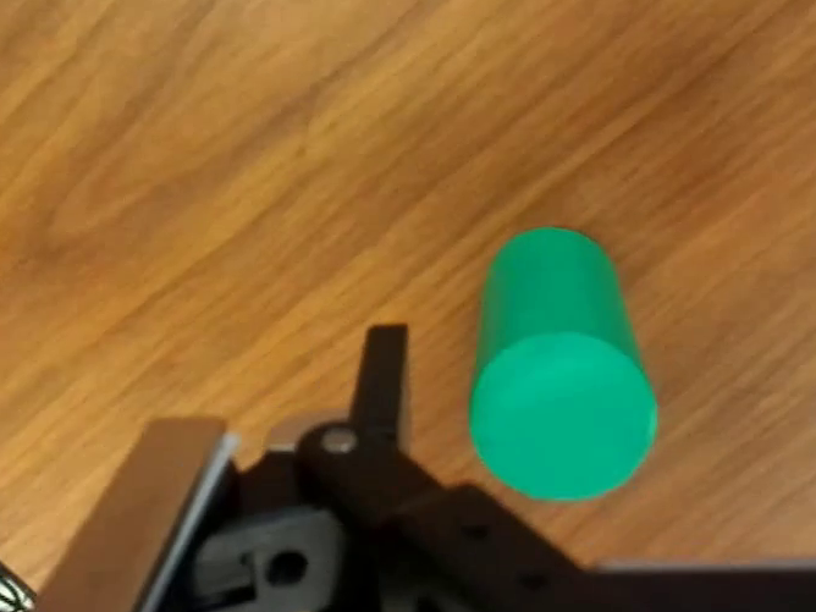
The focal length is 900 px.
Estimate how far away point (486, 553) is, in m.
0.09
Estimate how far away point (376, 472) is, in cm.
11.0
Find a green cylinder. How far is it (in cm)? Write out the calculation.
Pixel: (560, 387)
Edge pixels: (477, 364), (641, 364)
Span in pixels = 641 - 477 = 164 px
True span ≈ 2.6 cm
Depth = focal length × true span / span in pixels = 900 × 2.6 / 164 = 14.3 cm
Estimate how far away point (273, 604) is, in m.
0.12
